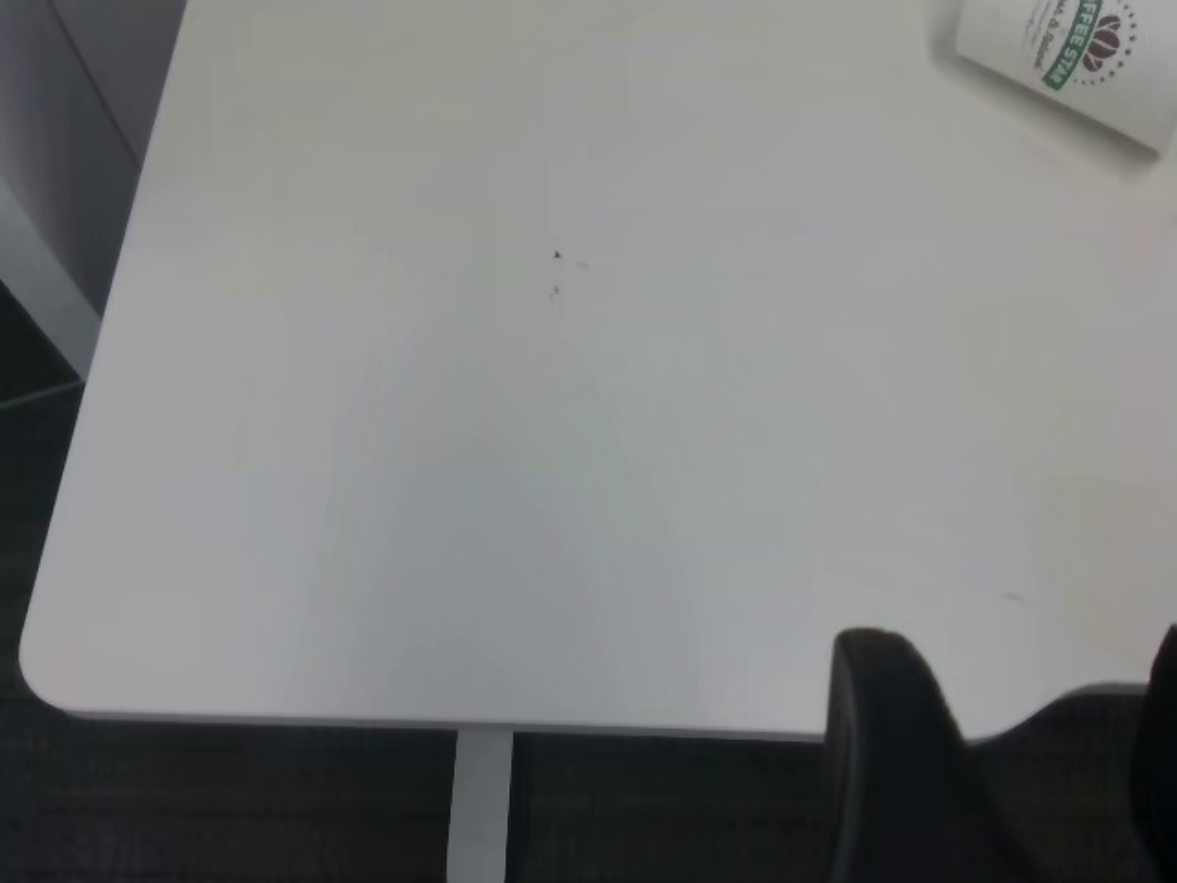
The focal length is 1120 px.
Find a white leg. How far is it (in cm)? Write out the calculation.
Pixel: (482, 810)
Edges: (451, 805), (508, 808)
Apparent span = √((508 − 451)² + (808 − 805)²) = 57 px
Actual span ≈ 6.0 cm
Depth = focal length × actual span / apparent span = 1120 × 6.0 / 57 = 117.9 cm
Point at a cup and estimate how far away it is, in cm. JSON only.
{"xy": [1085, 56], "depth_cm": 54.4}
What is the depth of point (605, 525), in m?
0.50
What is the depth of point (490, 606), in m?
0.48
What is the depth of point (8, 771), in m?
1.22
